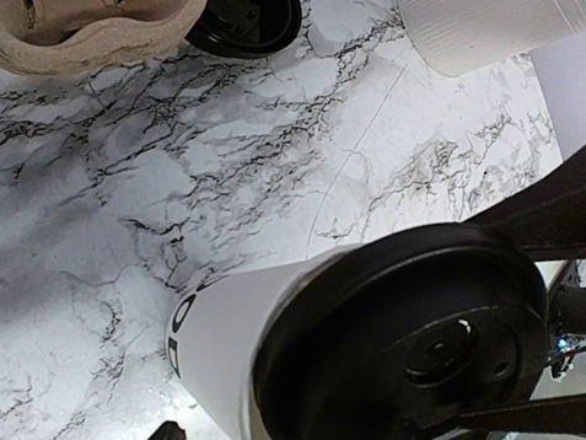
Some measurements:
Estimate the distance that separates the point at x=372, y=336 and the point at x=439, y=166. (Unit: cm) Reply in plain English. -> Roughly 28 cm in a straight line.
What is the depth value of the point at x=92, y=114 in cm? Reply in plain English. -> The camera is 18 cm from the point at x=92, y=114.
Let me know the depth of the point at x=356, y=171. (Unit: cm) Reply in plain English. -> The point at x=356, y=171 sits about 27 cm away.
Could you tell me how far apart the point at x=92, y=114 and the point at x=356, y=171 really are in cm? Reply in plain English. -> Somewhere around 17 cm.
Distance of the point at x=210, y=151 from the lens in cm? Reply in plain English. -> It's roughly 22 cm from the lens.
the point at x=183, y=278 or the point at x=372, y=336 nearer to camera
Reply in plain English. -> The nearer one is the point at x=372, y=336.
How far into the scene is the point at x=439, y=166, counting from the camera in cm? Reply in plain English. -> Approximately 33 cm.
